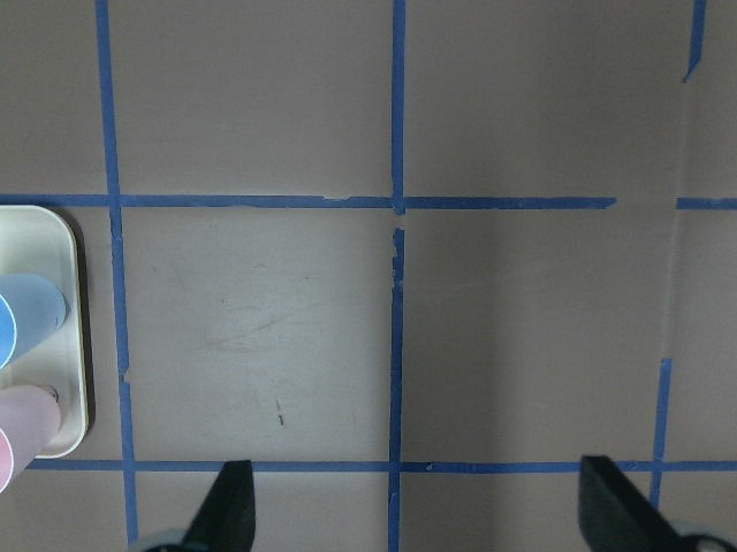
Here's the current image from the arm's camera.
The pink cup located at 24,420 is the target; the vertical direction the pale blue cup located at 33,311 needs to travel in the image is down.
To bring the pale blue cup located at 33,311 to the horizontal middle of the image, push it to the right.
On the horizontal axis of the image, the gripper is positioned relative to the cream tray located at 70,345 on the right.
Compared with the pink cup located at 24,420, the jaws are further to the right in the image.
